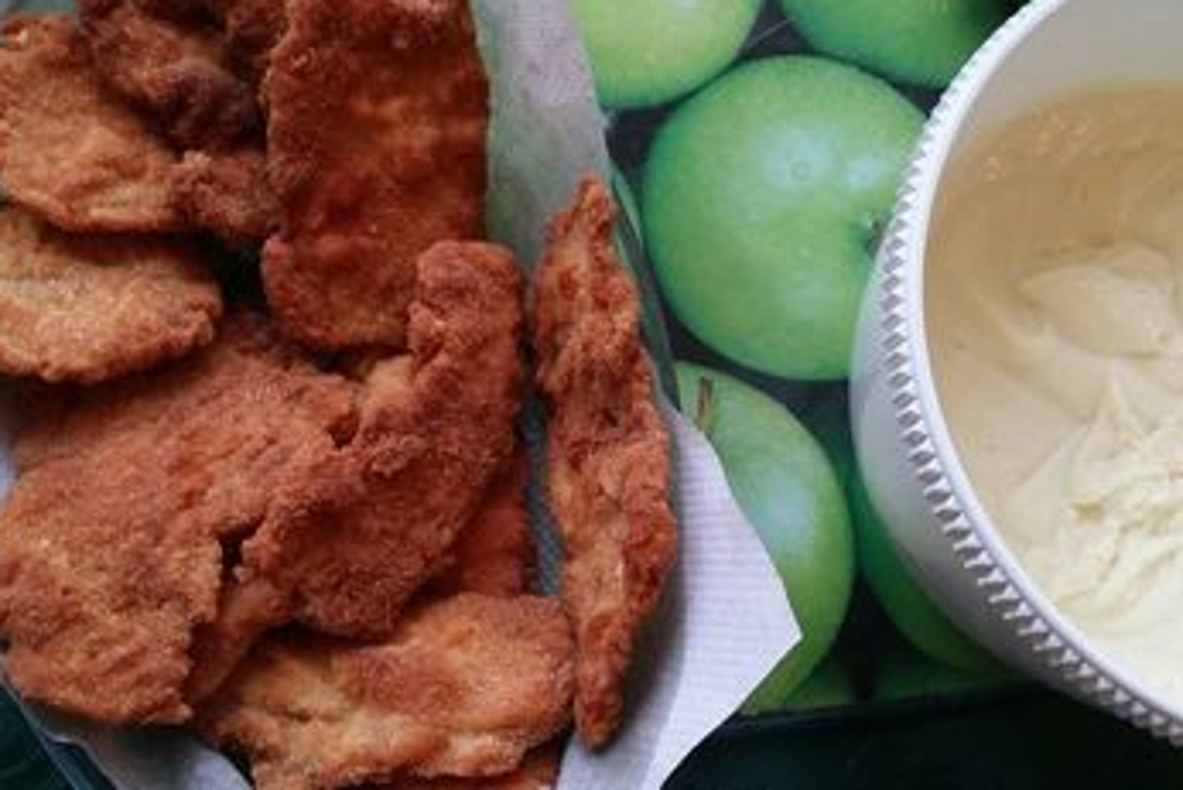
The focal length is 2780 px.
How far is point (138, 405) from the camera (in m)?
0.60
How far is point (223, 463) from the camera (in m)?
0.59
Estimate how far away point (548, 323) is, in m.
0.60
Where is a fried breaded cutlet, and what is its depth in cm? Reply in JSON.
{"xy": [603, 453], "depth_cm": 58.5}
